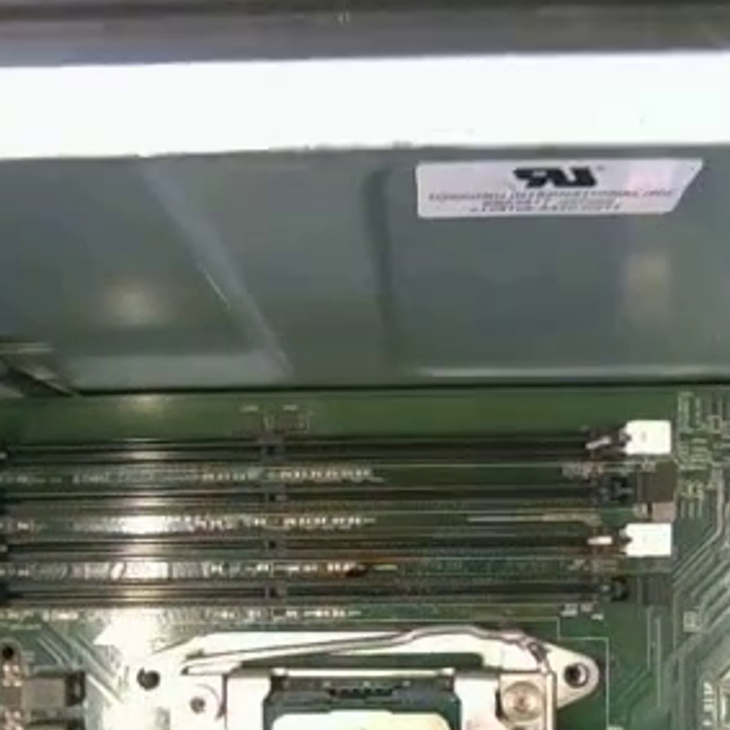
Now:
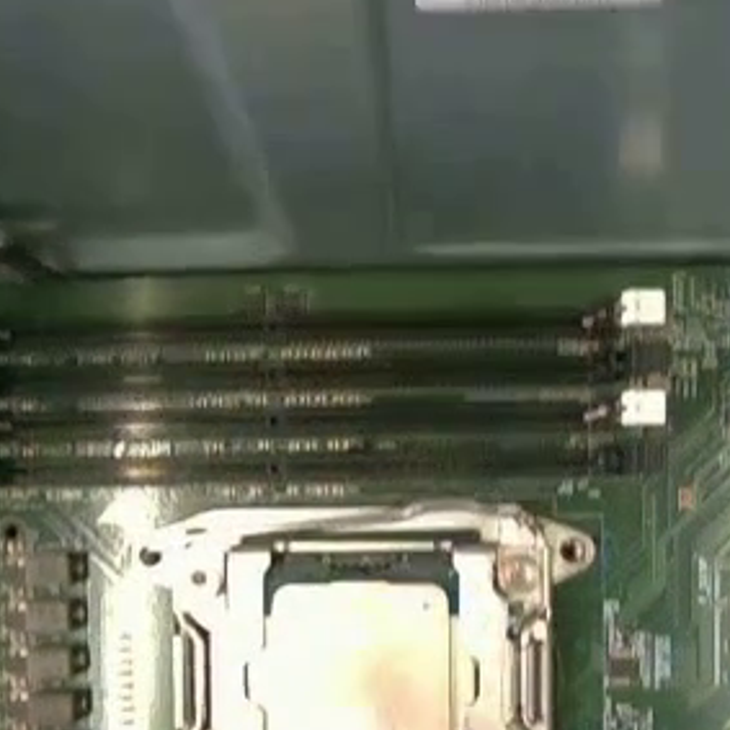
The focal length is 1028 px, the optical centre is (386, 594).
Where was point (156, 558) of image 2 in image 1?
[153, 681]
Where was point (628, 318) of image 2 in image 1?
[633, 448]
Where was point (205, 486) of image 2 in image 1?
[203, 608]
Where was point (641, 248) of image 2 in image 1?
[646, 372]
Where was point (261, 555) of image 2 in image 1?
[261, 681]
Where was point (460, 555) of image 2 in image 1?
[462, 682]
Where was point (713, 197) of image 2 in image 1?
[720, 336]
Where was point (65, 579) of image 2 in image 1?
[62, 702]
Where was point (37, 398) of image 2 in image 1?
[33, 518]
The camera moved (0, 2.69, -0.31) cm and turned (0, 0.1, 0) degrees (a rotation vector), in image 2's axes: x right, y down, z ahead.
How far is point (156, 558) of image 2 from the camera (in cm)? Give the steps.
Match in image 1: (153, 681)
Lens distortion: small
With the camera's turn undone = (153, 681) rotated by (0, -0.1, 0) degrees = (151, 681)
Disparity in y = 681 - 558 = 123 px
Pixels from centre = 681 - 594 = 87 px
Depth = (focal length * move down - pixels from centre * move ahead) / disparity = (1028 * 2.69 - 87 * (-0.31)) / 123 = (2765.32 - (-26.97)) / 123 = 2792.29 / 123 = 22.7 cm
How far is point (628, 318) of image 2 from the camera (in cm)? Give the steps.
Match in image 1: (633, 448)
Lens distortion: small
With the camera's turn undone = (633, 448) rotated by (0, -0.1, 0) degrees = (631, 448)
Disparity in y = 448 - 318 = 130 px
Pixels from centre = 448 - 594 = -146 px
Depth = (focal length * move down - pixels from centre * move ahead) / disparity = (1028 * 2.69 - (-146) * (-0.31)) / 130 = (2765.32 - 45.26) / 130 = 2720.06 / 130 = 20.9 cm
